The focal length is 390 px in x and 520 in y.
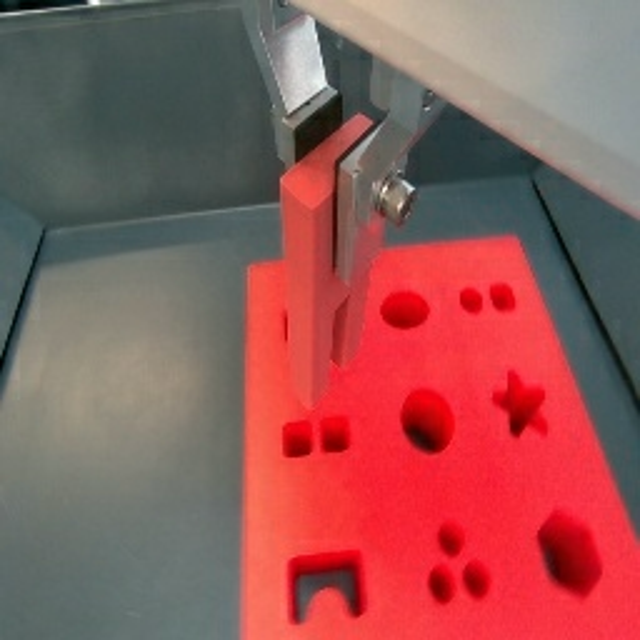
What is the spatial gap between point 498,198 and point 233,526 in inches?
14.25

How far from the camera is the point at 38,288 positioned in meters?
0.382

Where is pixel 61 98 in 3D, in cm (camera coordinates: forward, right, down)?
(34.5, -22.5, -14.8)

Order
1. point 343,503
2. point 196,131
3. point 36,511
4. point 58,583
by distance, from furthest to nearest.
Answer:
point 196,131 → point 36,511 → point 58,583 → point 343,503

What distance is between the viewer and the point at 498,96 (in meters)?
0.066

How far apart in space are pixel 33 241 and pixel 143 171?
13.0 centimetres

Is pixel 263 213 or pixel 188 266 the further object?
pixel 263 213

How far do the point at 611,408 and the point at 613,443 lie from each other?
2.4cm

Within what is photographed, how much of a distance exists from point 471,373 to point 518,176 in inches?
9.76

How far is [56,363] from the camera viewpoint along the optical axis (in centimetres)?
34.4

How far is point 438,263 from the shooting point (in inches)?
12.52

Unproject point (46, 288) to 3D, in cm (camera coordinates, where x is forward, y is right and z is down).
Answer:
(38.2, -26.3, -2.3)

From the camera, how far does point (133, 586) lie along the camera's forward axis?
266 mm

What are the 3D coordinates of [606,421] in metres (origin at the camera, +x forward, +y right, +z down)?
(0.309, 0.234, 0.061)

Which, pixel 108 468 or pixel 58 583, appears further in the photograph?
pixel 108 468

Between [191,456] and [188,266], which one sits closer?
[191,456]

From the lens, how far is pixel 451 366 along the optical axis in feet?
0.911

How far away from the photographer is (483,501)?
0.237 m

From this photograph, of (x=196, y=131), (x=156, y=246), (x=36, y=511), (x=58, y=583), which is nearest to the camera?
(x=58, y=583)

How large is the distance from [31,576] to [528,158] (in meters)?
0.532

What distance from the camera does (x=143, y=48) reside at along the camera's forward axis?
0.330 meters

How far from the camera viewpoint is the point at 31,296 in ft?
1.240

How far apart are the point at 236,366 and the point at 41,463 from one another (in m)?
0.162
